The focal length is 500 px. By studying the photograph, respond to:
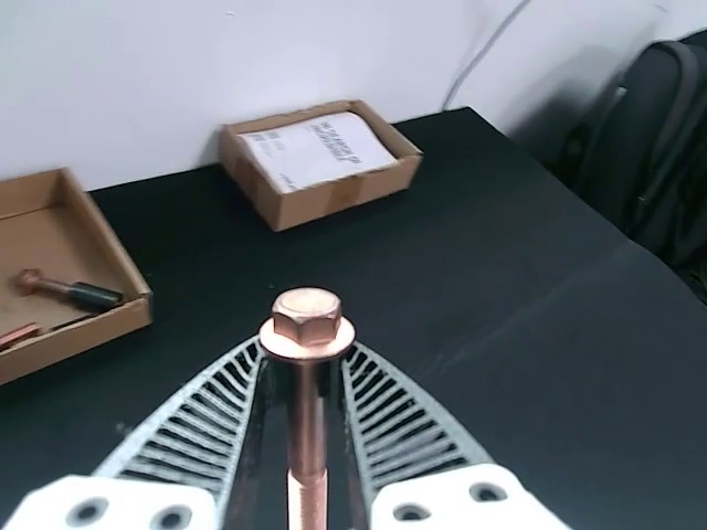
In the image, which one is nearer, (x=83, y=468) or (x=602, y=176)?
(x=83, y=468)

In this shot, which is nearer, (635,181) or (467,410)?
(467,410)

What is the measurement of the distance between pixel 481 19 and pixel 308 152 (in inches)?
12.69

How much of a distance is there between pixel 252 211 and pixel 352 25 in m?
0.230

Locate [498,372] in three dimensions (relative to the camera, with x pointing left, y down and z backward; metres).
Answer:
(-0.145, 0.109, -0.471)

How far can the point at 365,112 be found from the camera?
618 millimetres

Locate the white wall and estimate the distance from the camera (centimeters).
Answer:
(220,67), 47.6 centimeters

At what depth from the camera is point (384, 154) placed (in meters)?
0.582

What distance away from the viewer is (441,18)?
2.021ft

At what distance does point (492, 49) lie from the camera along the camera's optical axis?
725 millimetres

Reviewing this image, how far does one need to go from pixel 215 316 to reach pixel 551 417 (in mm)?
311

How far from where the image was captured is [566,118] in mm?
1049

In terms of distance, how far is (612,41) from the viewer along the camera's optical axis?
36.53 inches

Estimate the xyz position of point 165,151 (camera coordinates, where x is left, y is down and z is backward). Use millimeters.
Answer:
(180, -105, -504)

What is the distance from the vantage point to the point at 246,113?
0.534 m

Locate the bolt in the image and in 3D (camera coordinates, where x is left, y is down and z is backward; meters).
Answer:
[305, 320], at (0.009, 0.014, -0.112)

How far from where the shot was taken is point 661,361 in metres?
0.545

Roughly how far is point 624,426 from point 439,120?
477 millimetres

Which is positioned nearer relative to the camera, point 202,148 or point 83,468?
point 83,468
